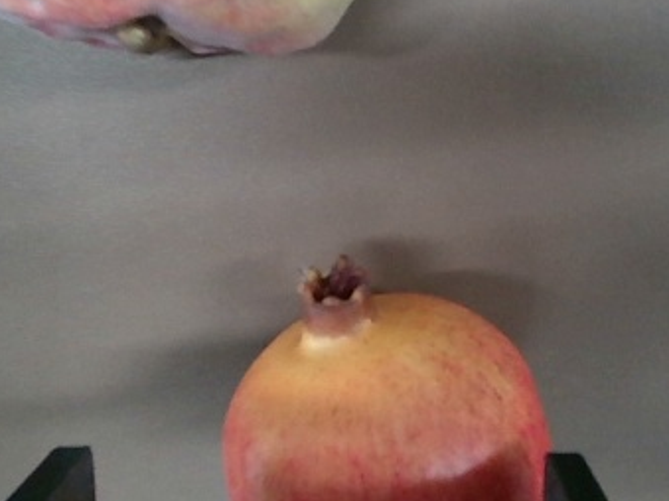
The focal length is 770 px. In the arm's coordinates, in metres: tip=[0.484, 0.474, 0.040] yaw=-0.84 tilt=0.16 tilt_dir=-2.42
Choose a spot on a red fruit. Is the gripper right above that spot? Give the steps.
Red fruit: pixel (385, 440)
Going straight down, the gripper lands at: (325, 470)
Error right in the image ≈ 0.013 m
Error up in the image ≈ 0.018 m
Image right, in the arm's axes = (cos(yaw), sin(yaw)) = (cos(-0.84), sin(-0.84)) = (0.667, -0.745)
Image up, in the arm's axes = (-sin(yaw), cos(yaw)) = (0.745, 0.667)
Move = error right × image right + error up × image up = 0.013 × (0.667, -0.745) + 0.018 × (0.745, 0.667) = (0.022, 0.002) m
Goal = tip + move = (0.484, 0.474) + (0.022, 0.002) = (0.506, 0.476) m
Length of the move = √(0.022² + 0.002²) = 0.022 m
Lined up (within 0.02 m)? 0.022 ≥ 0.02, so no
